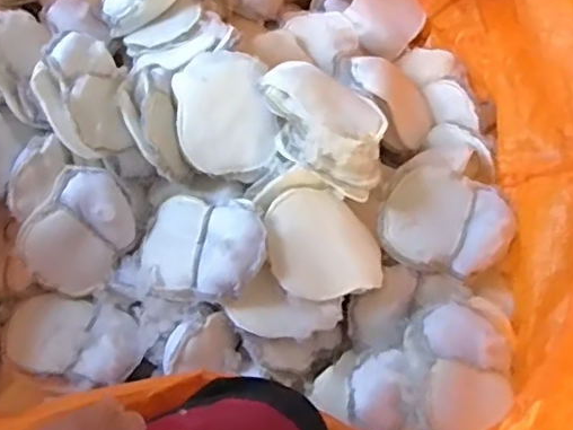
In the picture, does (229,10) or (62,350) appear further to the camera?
(229,10)

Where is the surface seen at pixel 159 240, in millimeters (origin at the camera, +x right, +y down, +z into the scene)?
(-174, 34, 847)

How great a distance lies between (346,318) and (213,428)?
344 mm

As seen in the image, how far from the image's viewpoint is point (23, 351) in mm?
773

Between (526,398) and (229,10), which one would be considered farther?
(229,10)

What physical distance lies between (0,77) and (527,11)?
0.703 metres

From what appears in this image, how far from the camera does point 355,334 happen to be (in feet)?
2.953

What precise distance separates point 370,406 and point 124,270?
35.9 cm

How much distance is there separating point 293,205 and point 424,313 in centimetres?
21.8

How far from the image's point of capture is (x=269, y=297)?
824mm

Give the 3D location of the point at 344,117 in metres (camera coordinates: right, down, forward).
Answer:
(0.071, -0.130, 0.856)

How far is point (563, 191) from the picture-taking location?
34.64 inches

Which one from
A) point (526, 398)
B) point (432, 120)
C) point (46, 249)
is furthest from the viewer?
point (432, 120)

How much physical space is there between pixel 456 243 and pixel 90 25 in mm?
651

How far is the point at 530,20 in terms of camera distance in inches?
34.40

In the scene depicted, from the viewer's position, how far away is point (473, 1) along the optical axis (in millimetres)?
1163

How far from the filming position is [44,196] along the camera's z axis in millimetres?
804

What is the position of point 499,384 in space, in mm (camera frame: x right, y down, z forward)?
(248, 201, 845)

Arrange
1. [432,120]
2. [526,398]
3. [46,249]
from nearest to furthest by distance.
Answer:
1. [526,398]
2. [46,249]
3. [432,120]

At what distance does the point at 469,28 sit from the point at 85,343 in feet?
2.767

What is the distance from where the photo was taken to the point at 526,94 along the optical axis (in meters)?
0.981

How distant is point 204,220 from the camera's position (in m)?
0.819

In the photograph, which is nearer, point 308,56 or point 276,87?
point 276,87
